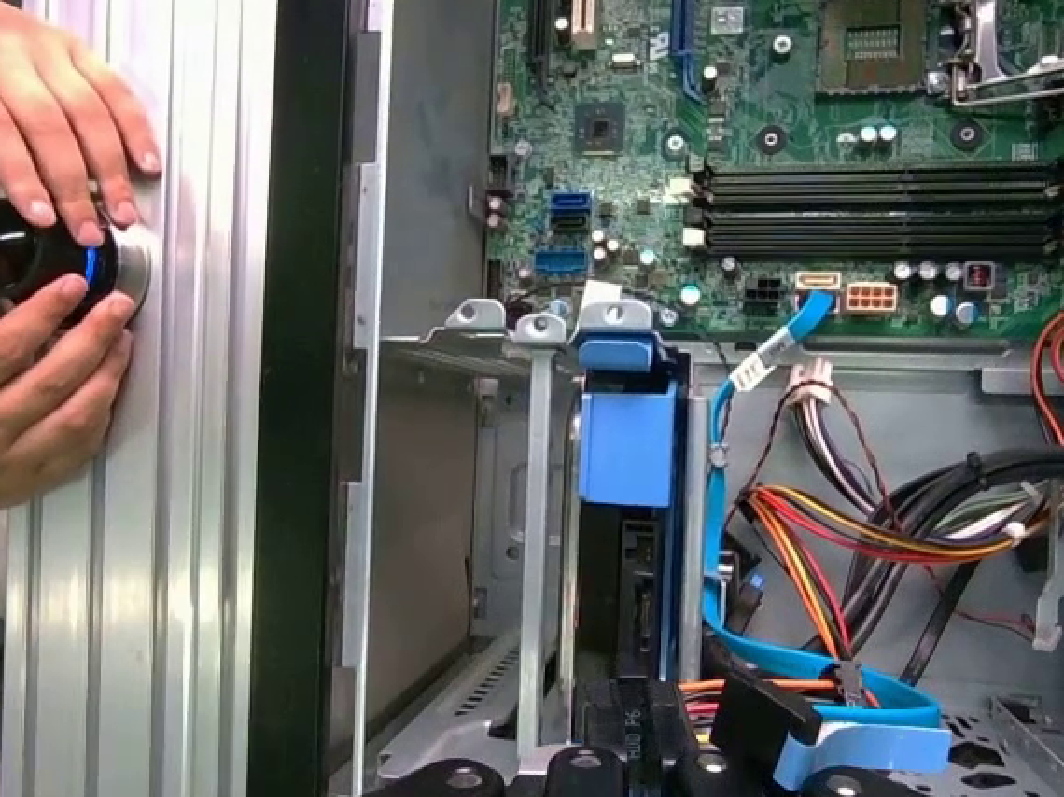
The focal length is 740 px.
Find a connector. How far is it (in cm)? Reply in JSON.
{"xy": [876, 299], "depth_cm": 28.8}
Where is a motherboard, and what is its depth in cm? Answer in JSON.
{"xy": [732, 139], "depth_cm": 30.8}
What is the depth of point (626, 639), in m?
0.18
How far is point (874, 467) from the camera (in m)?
0.29
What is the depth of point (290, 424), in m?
0.17
